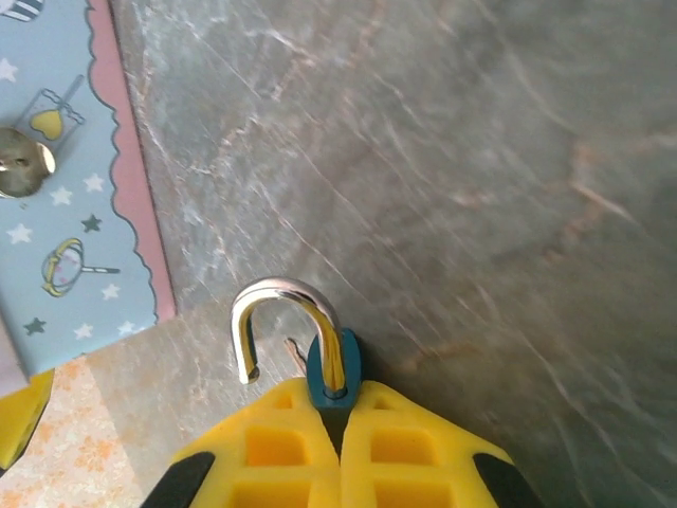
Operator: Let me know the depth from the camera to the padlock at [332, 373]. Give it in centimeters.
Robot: 8.2
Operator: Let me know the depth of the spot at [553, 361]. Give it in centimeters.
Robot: 6.1
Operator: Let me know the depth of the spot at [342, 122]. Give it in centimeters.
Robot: 7.7
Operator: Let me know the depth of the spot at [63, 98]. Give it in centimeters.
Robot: 13.9
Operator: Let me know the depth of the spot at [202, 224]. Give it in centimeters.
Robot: 14.0
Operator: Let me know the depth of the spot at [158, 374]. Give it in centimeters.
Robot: 26.9
